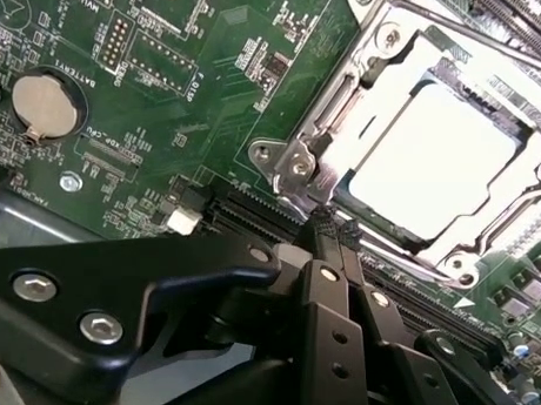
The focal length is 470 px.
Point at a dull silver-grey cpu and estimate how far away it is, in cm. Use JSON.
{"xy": [432, 159], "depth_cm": 14.9}
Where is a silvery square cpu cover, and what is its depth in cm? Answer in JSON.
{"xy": [320, 140], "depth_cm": 14.9}
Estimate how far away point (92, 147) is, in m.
0.158
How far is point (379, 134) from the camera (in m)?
0.145
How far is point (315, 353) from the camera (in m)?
0.084
